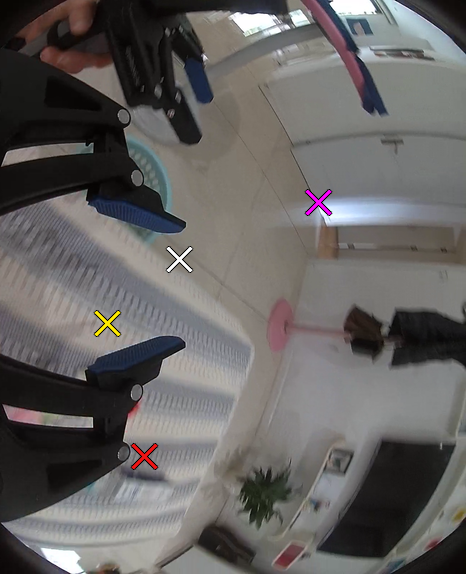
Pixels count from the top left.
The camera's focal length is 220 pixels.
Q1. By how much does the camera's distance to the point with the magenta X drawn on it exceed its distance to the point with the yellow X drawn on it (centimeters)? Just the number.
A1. 191.9

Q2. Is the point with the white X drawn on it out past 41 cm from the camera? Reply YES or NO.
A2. YES

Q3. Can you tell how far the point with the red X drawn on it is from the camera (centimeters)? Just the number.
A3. 28.0

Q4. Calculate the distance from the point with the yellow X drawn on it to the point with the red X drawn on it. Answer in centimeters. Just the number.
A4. 25.6

